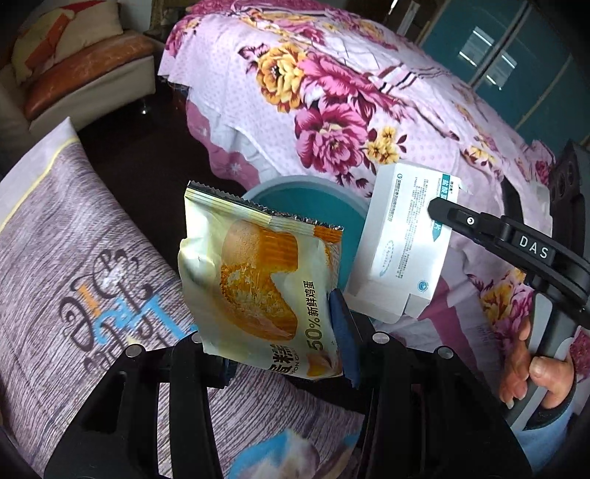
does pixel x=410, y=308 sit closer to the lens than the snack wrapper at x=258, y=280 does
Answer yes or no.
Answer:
No
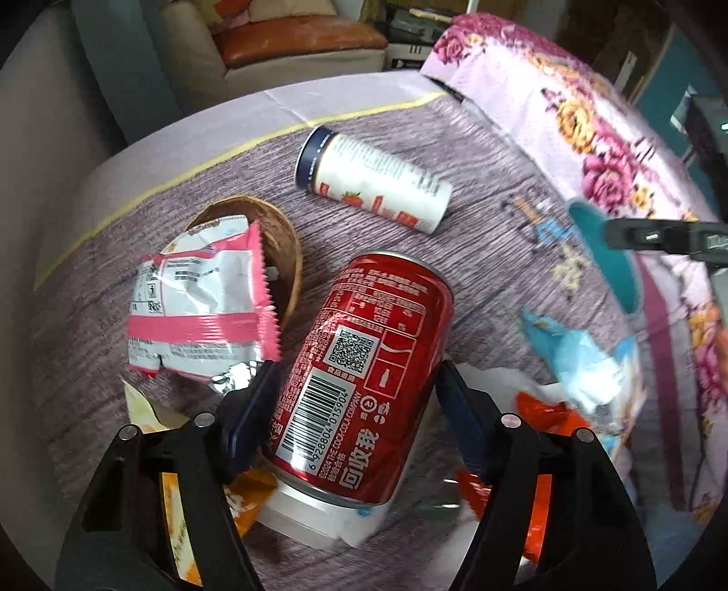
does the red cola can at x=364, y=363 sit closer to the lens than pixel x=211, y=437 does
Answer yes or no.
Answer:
No
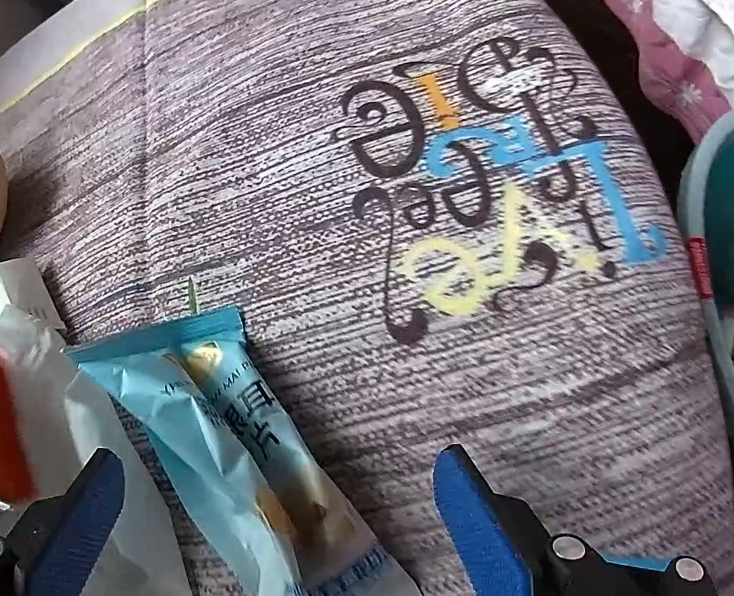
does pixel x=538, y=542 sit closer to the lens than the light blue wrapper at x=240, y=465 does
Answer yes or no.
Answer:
Yes
